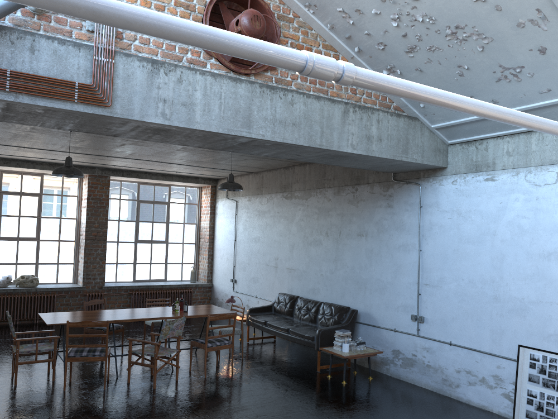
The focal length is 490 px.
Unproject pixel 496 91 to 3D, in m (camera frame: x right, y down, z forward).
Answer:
(2.68, -1.45, 6.11)

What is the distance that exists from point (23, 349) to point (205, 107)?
487cm

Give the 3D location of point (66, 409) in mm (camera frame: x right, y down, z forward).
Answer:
(-2705, 2541, 6300)

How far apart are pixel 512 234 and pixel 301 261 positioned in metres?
4.93

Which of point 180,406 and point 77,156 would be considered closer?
point 180,406

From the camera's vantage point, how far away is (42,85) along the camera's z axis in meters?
4.55

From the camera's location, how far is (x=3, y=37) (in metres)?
4.41

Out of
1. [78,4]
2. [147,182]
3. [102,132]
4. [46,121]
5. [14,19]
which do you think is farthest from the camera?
[147,182]

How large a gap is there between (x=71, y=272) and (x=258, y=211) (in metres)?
5.33

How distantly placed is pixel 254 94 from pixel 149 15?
3.98 meters

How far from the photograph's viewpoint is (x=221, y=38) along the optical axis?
202 centimetres

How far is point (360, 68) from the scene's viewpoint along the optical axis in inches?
95.8

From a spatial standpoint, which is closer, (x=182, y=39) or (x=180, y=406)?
(x=182, y=39)

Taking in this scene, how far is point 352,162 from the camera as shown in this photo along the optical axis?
7.45m

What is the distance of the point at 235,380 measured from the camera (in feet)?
25.5

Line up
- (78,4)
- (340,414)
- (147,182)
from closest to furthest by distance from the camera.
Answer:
(78,4) → (340,414) → (147,182)

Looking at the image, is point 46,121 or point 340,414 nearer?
point 46,121

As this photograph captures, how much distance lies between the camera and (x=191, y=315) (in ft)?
27.6

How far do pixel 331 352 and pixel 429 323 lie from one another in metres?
1.61

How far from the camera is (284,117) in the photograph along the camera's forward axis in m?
6.00

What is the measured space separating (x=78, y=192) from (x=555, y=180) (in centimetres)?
1132

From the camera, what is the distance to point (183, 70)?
5327mm

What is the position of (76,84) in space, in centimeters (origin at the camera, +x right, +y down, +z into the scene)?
(-194, -120, 474)
